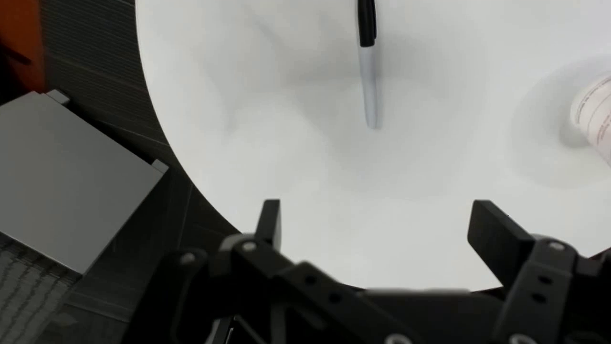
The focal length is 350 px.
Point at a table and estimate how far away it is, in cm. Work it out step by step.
Pixel: (429, 153)
Edge pixels: (171, 145), (586, 145)
Span in pixels = 586 - 171 = 415 px
True span ≈ 46.3 cm
Depth = focal length * true span / span in pixels = 350 * 46.3 / 415 = 39.0 cm
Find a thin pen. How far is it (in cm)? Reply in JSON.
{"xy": [368, 76], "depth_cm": 34.6}
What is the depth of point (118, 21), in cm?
107.1
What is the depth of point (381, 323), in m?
0.074
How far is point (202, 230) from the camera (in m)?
1.523
